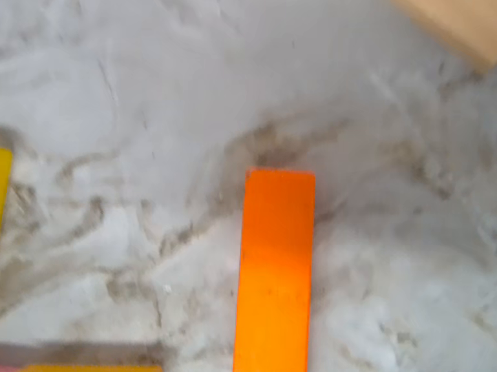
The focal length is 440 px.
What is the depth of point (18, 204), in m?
0.203
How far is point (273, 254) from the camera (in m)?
0.174
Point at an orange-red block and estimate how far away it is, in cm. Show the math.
Position in the image: (276, 239)
Edge pixels: (238, 291), (310, 296)
Size in the image = √((310 − 238)² + (296 − 291)²) = 72 px
True size ≈ 2.9 cm
Depth = focal length × true size ÷ size in the image = 440 × 2.9 ÷ 72 = 17.7 cm
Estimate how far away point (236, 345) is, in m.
0.172
